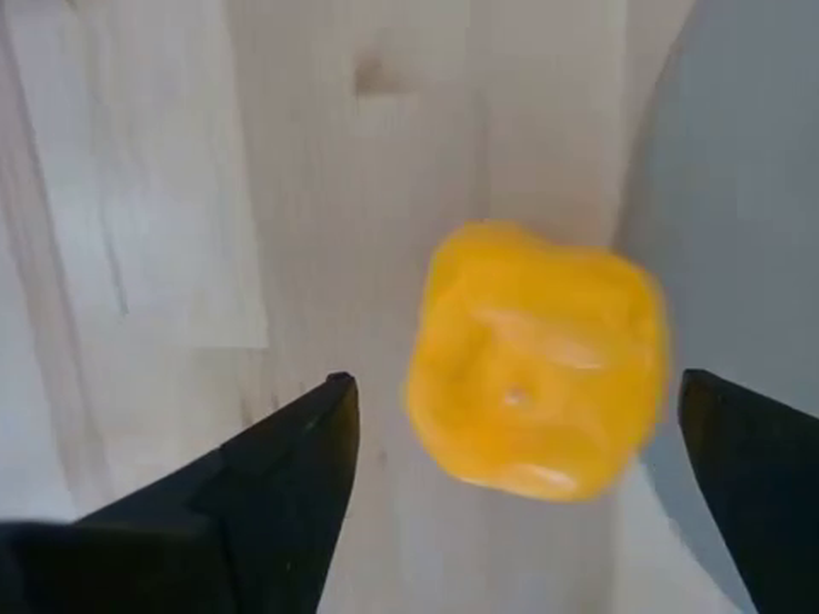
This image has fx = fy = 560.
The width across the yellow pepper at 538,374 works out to 6.3cm.
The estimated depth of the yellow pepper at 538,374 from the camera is 13.5cm.
